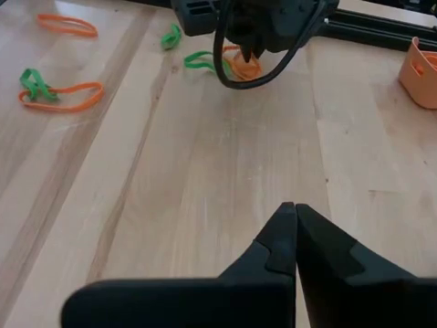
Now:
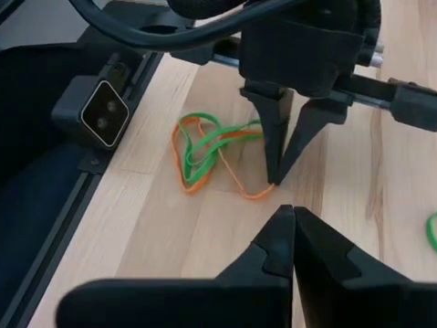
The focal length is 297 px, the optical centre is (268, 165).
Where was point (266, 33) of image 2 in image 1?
moved
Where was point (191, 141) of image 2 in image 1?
out of view
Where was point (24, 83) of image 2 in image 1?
out of view
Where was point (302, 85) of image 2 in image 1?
moved
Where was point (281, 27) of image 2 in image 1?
moved
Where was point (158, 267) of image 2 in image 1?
out of view
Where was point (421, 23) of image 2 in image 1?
[201, 108]
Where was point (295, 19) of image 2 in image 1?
moved
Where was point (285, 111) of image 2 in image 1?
out of view
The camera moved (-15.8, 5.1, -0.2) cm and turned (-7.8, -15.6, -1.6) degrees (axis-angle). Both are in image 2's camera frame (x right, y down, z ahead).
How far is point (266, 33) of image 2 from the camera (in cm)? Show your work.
Match in image 1: it moved, so can't triangulate
Depth by eye ≈ 14.1 cm
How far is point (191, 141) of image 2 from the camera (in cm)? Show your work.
Match in image 1: out of view, so can't triangulate
Depth by eye ≈ 26.3 cm
